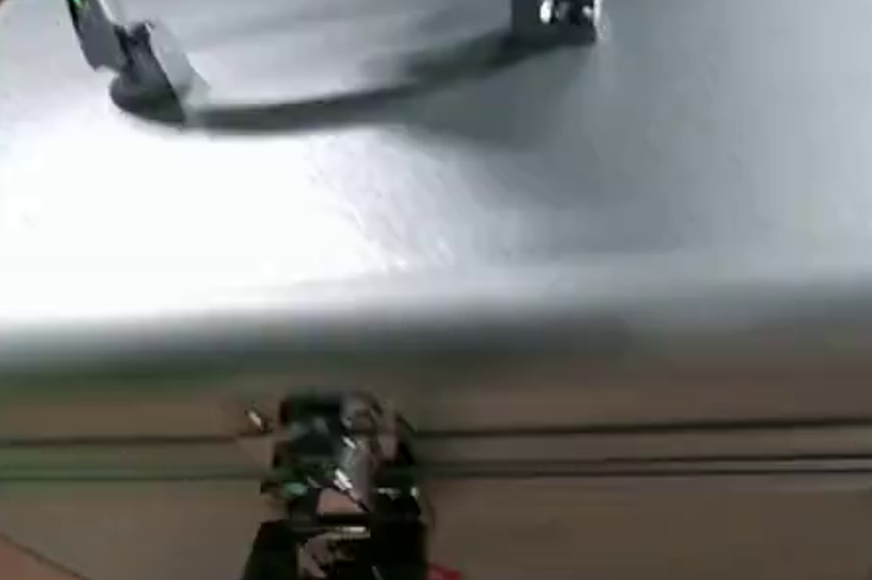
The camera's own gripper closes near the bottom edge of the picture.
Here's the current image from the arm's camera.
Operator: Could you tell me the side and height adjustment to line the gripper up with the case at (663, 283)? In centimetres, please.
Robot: Right: 5.0 cm, then up: 6.1 cm
